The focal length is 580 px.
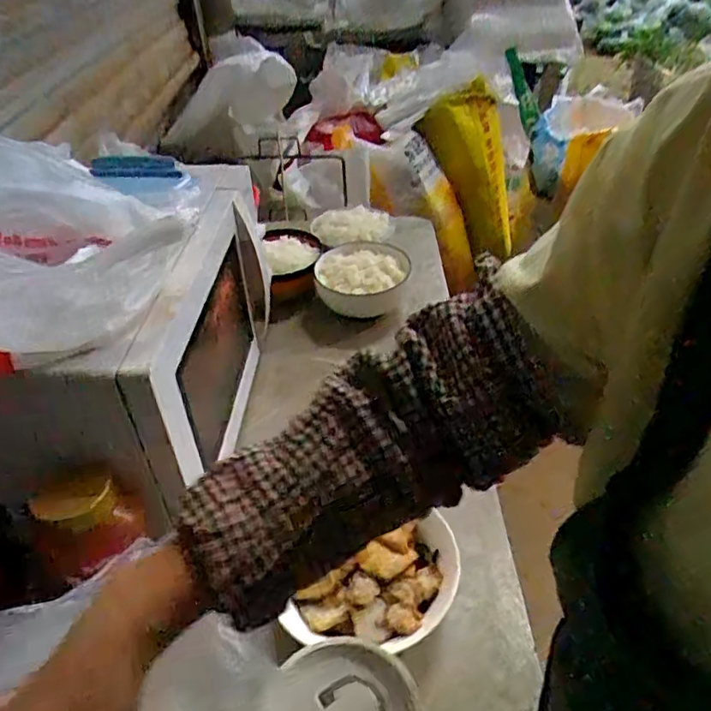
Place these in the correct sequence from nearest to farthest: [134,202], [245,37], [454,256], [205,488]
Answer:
1. [205,488]
2. [134,202]
3. [245,37]
4. [454,256]

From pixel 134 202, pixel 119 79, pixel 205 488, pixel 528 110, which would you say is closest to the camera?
pixel 205 488

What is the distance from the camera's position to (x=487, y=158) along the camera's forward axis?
2060 mm

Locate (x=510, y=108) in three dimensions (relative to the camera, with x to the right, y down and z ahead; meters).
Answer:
(0.554, -0.885, 2.092)

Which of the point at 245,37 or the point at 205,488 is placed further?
the point at 245,37

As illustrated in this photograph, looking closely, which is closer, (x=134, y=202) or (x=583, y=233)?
(x=583, y=233)

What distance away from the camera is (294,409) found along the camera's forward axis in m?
0.83

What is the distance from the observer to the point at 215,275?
68.4 centimetres

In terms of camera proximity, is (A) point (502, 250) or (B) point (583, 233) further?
(A) point (502, 250)

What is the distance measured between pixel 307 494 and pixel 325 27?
6.917ft

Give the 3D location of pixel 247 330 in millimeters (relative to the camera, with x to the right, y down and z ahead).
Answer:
(-152, -36, 821)

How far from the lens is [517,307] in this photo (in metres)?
0.29

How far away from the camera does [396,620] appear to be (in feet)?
1.68

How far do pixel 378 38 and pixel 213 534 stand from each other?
2.17 m

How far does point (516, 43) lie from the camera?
6.840ft

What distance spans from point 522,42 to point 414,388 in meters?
2.18

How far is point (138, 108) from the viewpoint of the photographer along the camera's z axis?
179.2 cm

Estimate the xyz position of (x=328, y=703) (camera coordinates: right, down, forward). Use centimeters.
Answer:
(-1.9, 24.7, 41.4)

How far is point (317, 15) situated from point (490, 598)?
78.92 inches

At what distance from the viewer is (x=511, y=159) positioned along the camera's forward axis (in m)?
2.23

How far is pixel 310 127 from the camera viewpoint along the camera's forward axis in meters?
1.93

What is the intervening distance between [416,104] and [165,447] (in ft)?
5.96

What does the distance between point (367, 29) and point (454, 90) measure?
1.260 feet
